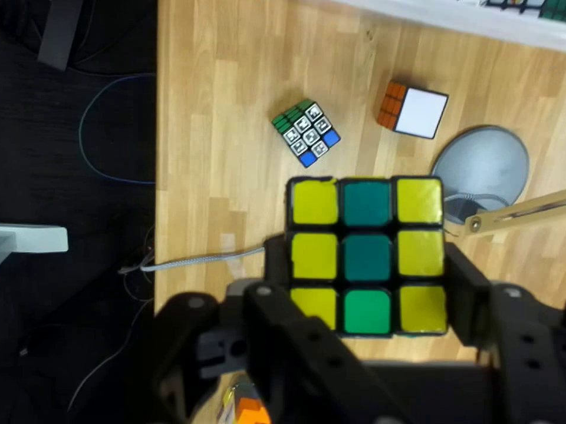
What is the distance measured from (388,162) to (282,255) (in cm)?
48.4

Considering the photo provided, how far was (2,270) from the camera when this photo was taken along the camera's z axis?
53.57 inches

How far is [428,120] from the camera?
528 millimetres

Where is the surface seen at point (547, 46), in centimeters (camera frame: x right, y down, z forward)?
(34.4, -21.6, 56.4)

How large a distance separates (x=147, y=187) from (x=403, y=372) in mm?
1324

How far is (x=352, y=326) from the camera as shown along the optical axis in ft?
0.478

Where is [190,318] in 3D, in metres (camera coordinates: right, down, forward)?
(-0.023, 0.027, 0.108)

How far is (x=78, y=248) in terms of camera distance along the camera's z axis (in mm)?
1375

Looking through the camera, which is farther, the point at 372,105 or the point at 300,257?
the point at 372,105

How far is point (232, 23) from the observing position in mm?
504

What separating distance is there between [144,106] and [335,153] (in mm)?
839

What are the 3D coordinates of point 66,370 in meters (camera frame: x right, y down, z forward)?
(-0.762, 0.559, 1.526)

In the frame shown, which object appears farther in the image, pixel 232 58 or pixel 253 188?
pixel 253 188

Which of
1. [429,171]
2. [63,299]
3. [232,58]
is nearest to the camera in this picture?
[232,58]

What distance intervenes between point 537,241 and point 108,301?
1274mm

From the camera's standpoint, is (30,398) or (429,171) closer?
(429,171)

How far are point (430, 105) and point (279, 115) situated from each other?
0.183m

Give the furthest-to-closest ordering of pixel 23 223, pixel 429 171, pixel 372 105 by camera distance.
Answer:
pixel 23 223, pixel 429 171, pixel 372 105

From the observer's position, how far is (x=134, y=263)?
4.532 ft

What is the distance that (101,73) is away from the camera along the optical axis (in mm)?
1190

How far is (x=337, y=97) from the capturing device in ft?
1.822

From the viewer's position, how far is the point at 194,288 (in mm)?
627

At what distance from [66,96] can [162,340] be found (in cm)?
128.5
